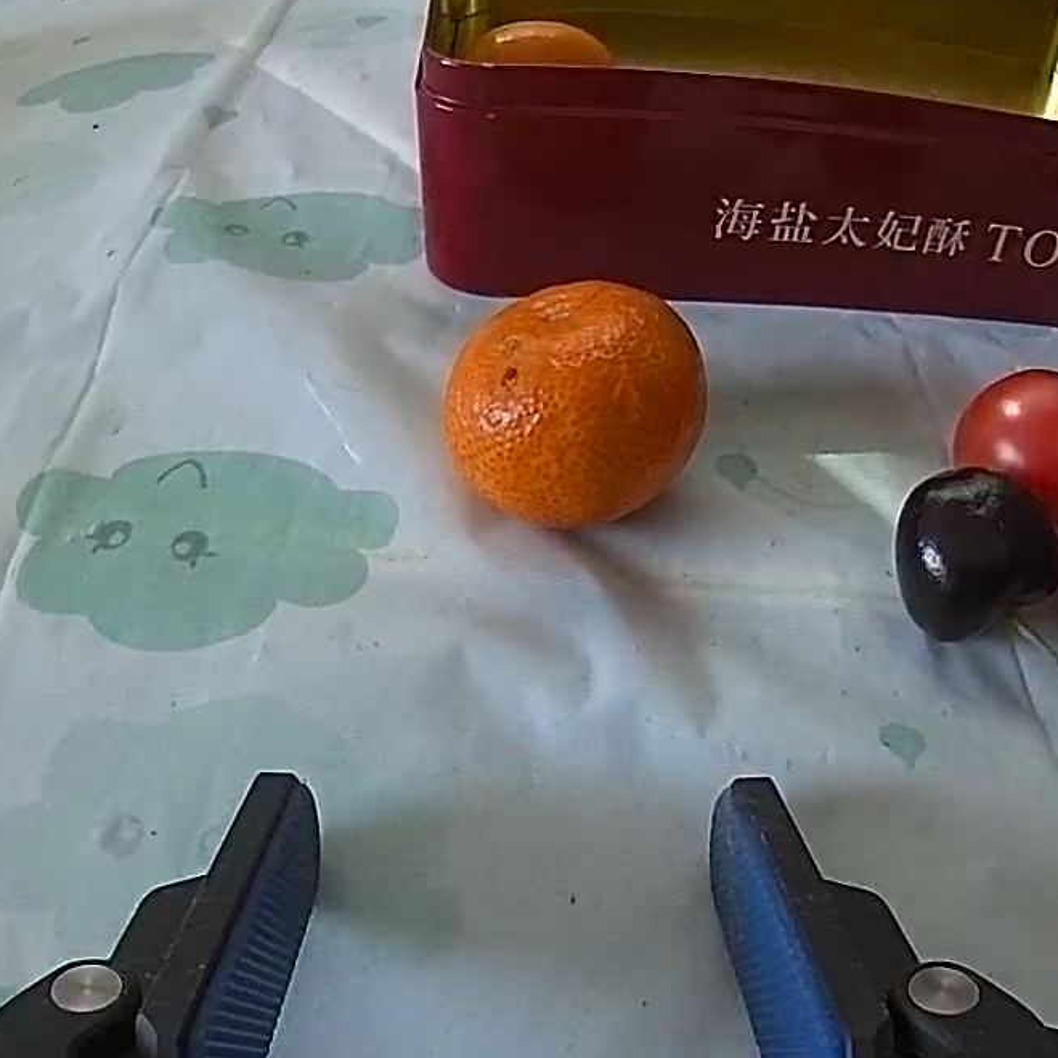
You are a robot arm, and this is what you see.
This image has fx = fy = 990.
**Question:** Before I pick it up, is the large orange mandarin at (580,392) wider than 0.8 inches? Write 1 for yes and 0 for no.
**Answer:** 1

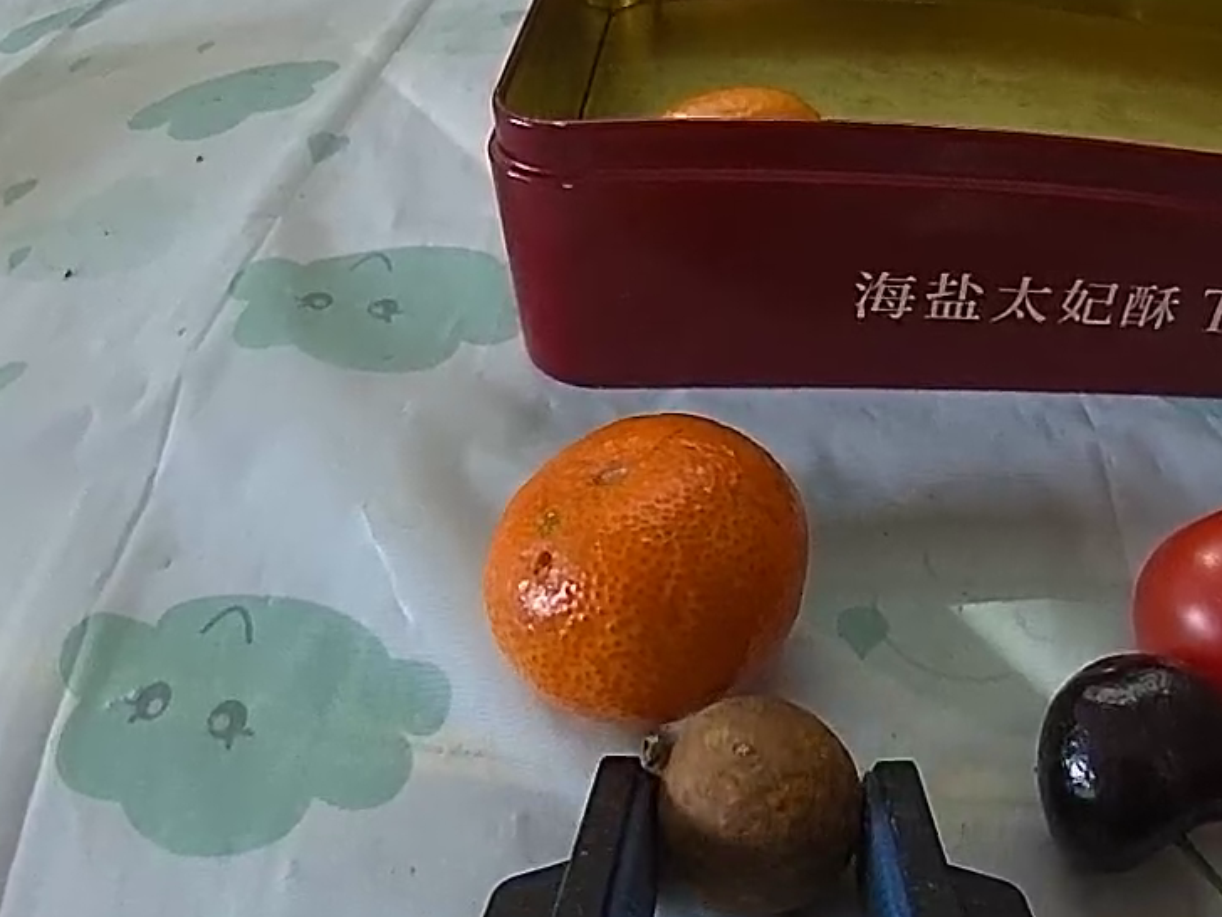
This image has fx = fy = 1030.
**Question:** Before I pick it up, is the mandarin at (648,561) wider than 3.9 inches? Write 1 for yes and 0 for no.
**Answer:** 0

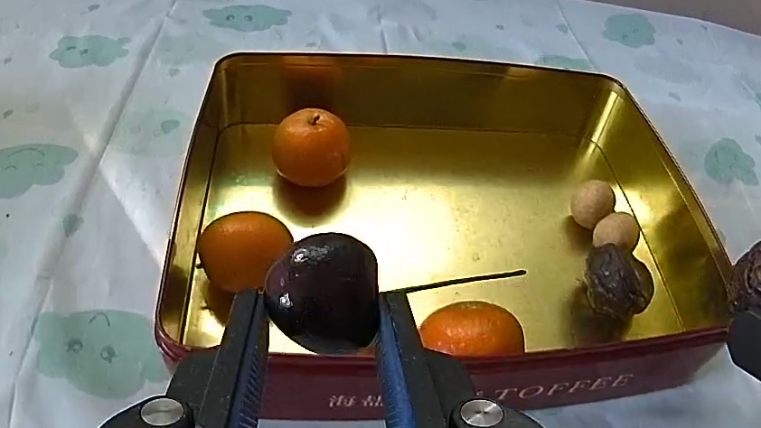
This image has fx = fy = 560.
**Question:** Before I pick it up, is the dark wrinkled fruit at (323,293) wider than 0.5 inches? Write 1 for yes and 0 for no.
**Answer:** 1

